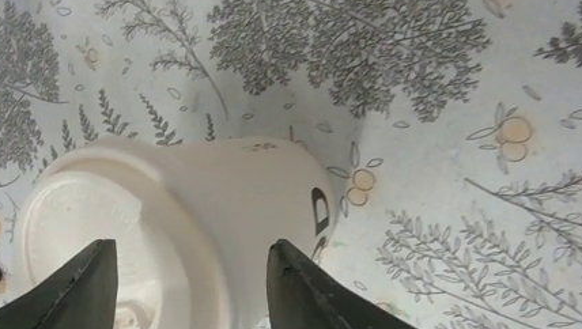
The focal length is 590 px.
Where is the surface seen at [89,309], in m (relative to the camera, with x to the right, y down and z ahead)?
(-0.040, 0.028, 0.110)

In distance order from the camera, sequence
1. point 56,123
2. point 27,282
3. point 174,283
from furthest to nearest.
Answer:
point 56,123
point 27,282
point 174,283

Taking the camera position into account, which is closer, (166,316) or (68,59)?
(166,316)

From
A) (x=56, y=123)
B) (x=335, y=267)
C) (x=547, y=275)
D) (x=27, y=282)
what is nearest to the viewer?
(x=27, y=282)

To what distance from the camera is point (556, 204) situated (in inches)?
8.98

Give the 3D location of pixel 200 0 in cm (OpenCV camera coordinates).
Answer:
(-4.3, -7.8, 27.7)

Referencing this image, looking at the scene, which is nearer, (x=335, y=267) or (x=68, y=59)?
(x=335, y=267)

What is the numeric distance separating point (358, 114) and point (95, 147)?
4.70 inches

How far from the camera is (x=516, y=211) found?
0.769ft

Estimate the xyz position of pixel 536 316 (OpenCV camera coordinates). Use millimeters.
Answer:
(91, 58, 239)

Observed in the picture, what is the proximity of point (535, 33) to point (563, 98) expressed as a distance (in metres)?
0.03

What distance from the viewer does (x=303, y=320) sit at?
10.4 cm

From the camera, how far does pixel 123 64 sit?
30.5cm

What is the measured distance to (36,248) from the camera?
7.27 inches

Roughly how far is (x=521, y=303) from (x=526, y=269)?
0.01 meters

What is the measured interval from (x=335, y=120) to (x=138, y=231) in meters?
0.12

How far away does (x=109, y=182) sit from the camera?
0.16 meters

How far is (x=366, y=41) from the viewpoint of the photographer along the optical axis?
0.809 feet

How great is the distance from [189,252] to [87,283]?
0.05m

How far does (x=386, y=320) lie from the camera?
3.82 inches

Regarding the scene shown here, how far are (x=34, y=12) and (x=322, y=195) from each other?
0.20m

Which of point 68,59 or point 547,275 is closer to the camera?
point 547,275

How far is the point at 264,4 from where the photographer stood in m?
0.26
